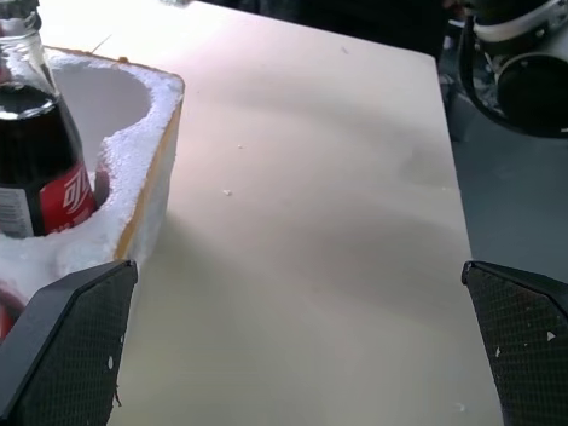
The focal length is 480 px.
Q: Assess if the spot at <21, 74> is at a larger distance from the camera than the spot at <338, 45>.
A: No
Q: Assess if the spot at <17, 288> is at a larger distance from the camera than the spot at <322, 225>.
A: No
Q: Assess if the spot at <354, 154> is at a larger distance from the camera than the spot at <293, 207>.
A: Yes
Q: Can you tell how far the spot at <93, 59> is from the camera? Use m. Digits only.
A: 0.278
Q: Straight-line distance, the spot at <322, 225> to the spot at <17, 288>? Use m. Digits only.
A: 0.234
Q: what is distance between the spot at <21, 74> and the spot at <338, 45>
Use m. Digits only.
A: 0.528
